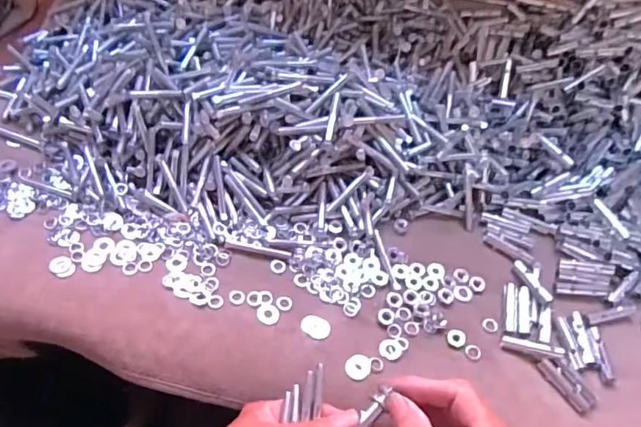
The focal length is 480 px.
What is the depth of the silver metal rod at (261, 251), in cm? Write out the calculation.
Endpoints: (223, 244), (291, 257)
Real span ≈ 6.1 cm
Span in pixels = sqrt((291 - 223)^2 + (257 - 244)^2) = 69 px
Distance from the camera = focal length * real span / span in pixels = 480 * 6.1 / 69 = 42.4 cm
